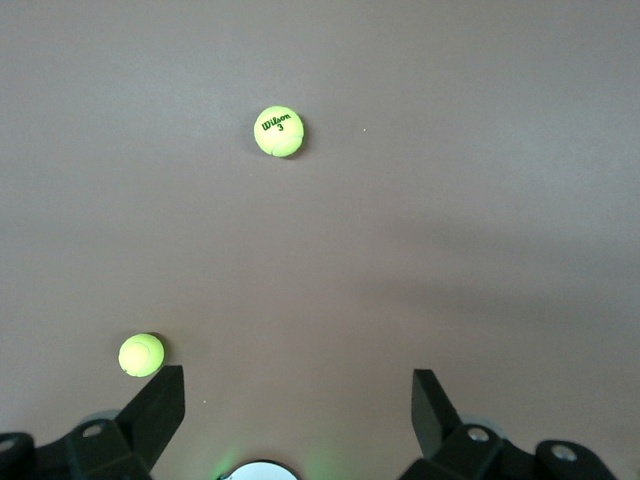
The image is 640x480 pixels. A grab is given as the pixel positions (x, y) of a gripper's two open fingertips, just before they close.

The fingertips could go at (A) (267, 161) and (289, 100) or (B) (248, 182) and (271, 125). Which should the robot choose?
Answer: A

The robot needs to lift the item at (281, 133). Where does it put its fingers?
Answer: [[267, 161], [293, 103]]

